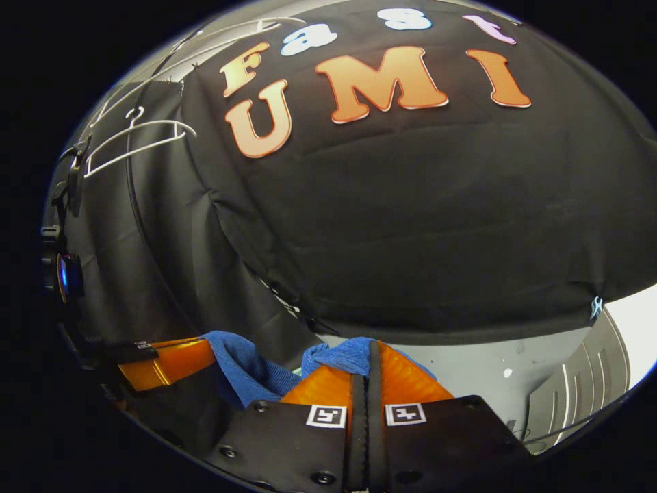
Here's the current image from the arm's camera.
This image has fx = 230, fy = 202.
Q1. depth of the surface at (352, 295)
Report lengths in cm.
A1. 97.5 cm.

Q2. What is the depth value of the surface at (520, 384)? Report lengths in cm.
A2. 51.6 cm.

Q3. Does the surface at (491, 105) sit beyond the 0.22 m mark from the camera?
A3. Yes.

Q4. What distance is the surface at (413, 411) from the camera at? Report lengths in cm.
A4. 5.5 cm.

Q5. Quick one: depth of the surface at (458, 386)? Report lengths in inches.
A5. 28.0 in.

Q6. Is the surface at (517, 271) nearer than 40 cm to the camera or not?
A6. No.

